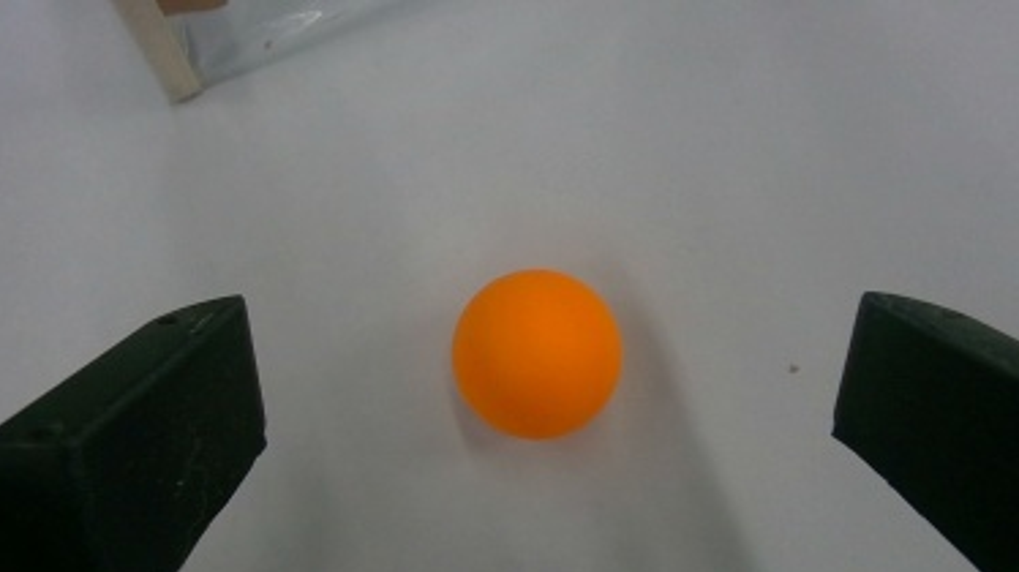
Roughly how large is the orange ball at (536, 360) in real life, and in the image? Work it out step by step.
Physical size ≈ 3.9 cm
Endpoints: (536, 271), (536, 437)
Size in the image = 437 - 271 = 166 px
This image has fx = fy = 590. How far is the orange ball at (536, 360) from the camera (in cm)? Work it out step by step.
Distance = focal length · physical size / size in the image = 590 · 3.9 / 166 = 13.9 cm
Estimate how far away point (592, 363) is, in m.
0.13
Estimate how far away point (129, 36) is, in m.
0.20
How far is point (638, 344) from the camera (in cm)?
16.2
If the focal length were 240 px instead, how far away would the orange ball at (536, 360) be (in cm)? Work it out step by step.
Distance = focal length · physical size / size in the image = 240 · 3.9 / 166 = 5.6 cm
